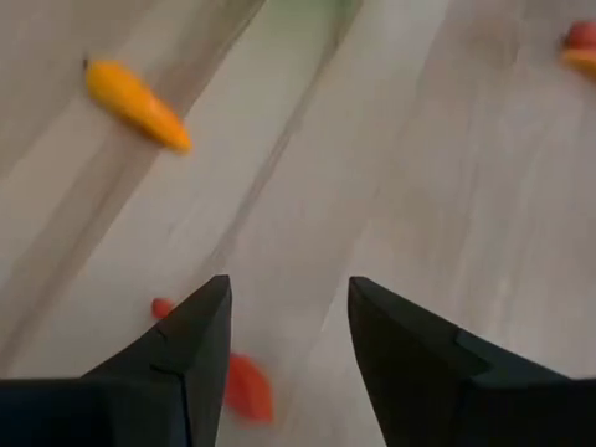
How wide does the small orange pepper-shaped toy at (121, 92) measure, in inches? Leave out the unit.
0.6
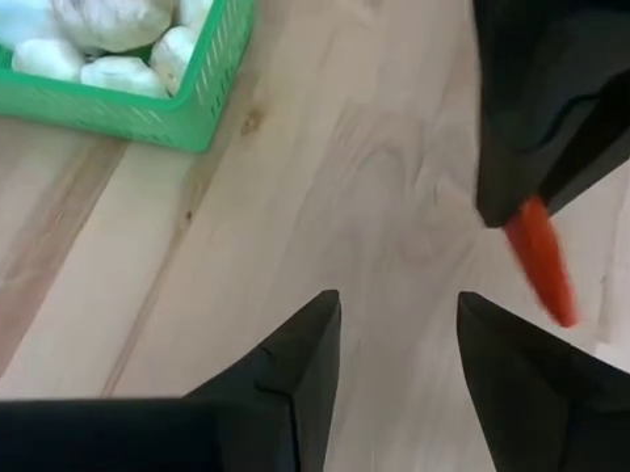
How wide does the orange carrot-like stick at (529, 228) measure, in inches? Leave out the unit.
0.4
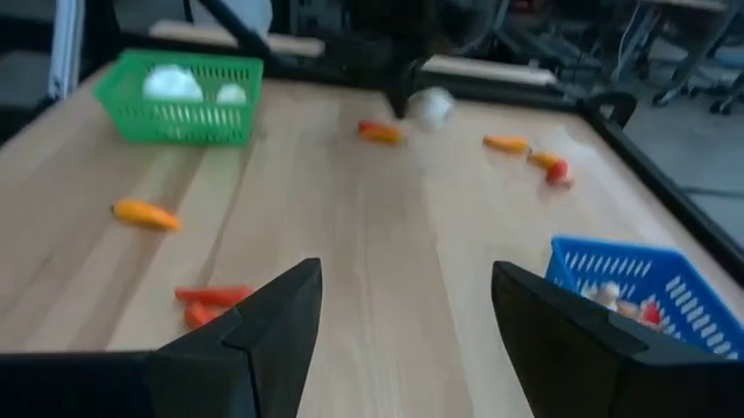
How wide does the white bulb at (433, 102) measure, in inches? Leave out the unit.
1.8
